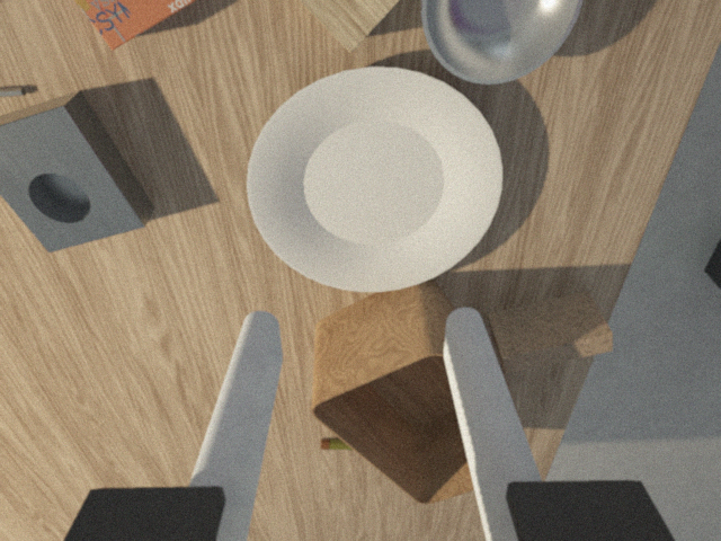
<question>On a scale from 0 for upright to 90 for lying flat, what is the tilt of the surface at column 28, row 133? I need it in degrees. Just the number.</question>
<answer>90</answer>
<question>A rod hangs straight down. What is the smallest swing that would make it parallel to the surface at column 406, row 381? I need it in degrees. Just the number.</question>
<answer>90</answer>
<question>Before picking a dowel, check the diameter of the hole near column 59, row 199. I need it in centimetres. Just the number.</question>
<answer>4</answer>
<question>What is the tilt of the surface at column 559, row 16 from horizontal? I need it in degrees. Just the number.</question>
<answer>58</answer>
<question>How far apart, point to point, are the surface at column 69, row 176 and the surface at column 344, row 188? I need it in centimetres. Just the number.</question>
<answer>21</answer>
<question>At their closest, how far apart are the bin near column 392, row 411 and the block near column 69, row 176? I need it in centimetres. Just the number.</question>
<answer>19</answer>
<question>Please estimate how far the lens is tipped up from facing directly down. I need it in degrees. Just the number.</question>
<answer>39</answer>
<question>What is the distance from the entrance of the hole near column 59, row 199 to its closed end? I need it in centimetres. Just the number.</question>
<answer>2</answer>
